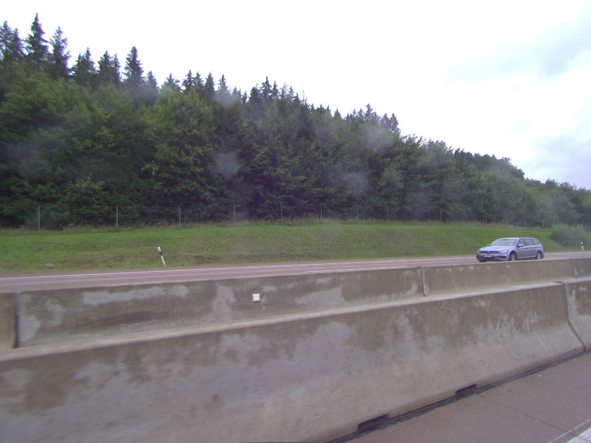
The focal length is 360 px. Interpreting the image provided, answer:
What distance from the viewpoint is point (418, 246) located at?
3707 cm

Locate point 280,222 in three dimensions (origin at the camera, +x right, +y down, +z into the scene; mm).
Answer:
(-1499, 91, 35792)

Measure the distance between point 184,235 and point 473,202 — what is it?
46655 millimetres

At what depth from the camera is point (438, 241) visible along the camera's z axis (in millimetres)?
40420

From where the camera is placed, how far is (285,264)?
18.2 meters

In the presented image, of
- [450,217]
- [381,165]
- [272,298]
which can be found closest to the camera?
[272,298]

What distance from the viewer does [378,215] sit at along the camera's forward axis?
4734 centimetres

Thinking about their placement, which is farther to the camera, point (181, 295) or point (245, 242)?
point (245, 242)

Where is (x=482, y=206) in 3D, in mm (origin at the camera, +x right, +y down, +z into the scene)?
(30088, -2309, 59767)

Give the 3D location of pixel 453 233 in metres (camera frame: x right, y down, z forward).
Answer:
(18.93, 1.35, 44.34)

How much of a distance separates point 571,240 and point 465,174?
18858mm

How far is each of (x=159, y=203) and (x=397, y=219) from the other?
1094 inches

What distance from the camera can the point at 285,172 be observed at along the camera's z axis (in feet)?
123

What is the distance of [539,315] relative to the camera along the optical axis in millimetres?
4494

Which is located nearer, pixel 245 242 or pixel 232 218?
pixel 245 242

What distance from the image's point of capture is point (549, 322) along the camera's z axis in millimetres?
4675

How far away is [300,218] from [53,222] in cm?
2164

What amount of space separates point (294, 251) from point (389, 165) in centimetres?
2511

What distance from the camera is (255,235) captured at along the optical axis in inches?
1167

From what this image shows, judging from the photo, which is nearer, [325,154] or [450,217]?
[325,154]

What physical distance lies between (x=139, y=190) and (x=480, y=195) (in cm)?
5074

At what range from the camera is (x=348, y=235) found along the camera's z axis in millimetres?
34950

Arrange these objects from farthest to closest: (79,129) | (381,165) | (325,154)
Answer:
(381,165) > (325,154) > (79,129)
